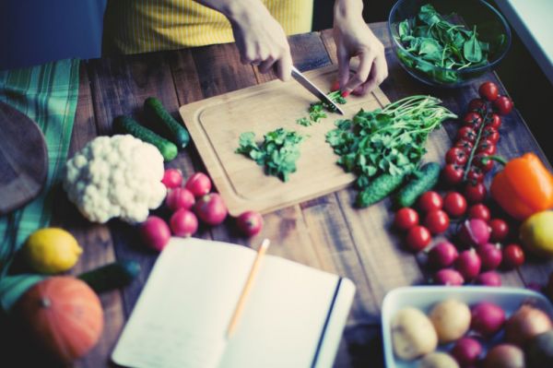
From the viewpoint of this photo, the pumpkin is 1014 mm away.
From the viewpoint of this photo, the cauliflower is 1156 mm away.
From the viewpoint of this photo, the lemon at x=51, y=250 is 1101 mm away.
